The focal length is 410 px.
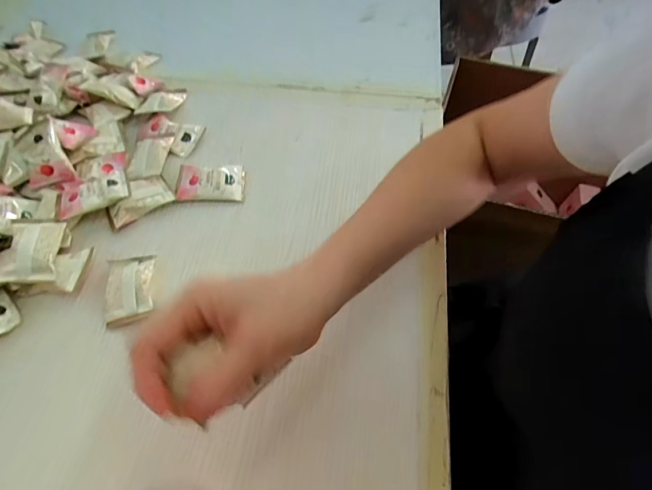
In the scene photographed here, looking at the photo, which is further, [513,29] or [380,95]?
[513,29]

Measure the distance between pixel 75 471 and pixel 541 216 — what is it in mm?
595

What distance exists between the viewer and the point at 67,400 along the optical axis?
34.7cm

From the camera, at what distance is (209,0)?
122.8 cm

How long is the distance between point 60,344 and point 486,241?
0.55 m

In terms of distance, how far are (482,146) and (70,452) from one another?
0.41 meters

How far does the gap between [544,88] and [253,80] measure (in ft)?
1.13

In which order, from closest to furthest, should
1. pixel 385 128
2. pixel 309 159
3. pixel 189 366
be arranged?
pixel 189 366 → pixel 309 159 → pixel 385 128

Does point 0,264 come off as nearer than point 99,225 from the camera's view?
Yes

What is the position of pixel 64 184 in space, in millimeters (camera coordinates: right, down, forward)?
(-261, -61, 413)

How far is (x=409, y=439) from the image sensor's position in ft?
0.98

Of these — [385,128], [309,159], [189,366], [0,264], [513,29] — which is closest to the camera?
[189,366]

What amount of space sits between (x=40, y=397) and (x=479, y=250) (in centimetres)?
56.3

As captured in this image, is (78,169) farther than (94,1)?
No

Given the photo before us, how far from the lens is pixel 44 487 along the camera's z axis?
312 mm

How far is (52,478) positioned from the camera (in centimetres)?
31.7

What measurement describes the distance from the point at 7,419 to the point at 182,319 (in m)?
0.24

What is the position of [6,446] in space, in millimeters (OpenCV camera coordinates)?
(-251, 158, 323)

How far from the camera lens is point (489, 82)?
31.73 inches

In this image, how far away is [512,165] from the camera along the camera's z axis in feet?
1.08

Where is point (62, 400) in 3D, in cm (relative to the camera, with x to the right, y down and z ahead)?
(-22.1, 13.0, 34.6)

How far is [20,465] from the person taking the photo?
31.9 cm

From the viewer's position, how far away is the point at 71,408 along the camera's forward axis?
13.56 inches
